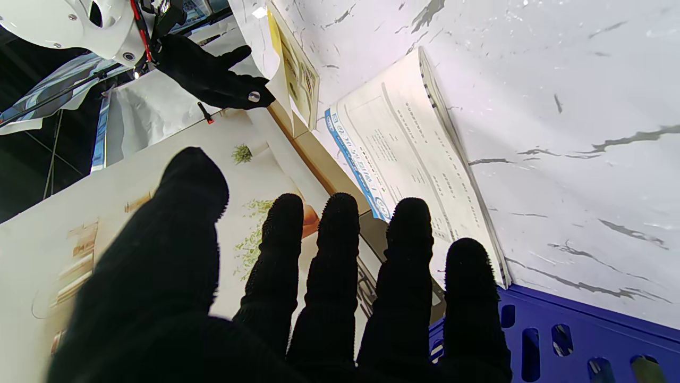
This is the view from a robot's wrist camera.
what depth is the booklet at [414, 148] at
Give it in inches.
10.6 inches
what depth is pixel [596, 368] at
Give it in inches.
5.9 inches
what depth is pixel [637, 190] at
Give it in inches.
4.9 inches
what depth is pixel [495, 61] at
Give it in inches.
6.0 inches
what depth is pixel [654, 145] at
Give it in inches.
4.3 inches
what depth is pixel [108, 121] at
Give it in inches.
91.4 inches
